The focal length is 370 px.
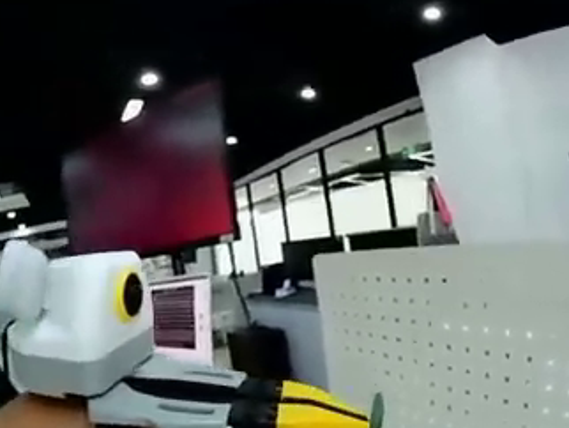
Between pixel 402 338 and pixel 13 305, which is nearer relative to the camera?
pixel 13 305

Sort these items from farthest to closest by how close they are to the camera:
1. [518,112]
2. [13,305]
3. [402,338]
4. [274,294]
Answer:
[274,294], [518,112], [402,338], [13,305]

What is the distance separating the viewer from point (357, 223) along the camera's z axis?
4.54 m

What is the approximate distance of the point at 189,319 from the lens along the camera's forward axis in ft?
2.87

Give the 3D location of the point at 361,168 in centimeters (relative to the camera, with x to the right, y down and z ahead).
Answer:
(91.7, -56.6, 445.7)

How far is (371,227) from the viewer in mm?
4358

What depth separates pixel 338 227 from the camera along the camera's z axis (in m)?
4.80

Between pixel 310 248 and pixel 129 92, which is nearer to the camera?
pixel 310 248

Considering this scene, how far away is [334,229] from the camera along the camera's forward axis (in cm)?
484.5

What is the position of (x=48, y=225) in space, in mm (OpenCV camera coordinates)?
(-4096, -17, 5621)

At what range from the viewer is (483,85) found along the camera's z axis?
239.6cm

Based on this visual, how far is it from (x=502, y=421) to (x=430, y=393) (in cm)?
10.7

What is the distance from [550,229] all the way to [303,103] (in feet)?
9.69

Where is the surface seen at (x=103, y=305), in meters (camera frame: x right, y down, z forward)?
(-0.080, 0.037, 0.148)

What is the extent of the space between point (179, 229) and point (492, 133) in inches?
95.70

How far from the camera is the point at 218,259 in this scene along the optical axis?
609.5cm

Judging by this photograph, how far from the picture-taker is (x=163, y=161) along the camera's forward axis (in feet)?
2.62

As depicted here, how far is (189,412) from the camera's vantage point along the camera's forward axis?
144 millimetres

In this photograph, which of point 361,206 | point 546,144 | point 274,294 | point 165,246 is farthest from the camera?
point 361,206

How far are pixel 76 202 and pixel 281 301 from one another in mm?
2016

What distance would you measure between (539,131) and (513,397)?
2.62 meters

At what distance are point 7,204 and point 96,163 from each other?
510.8 cm

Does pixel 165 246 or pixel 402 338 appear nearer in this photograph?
pixel 402 338
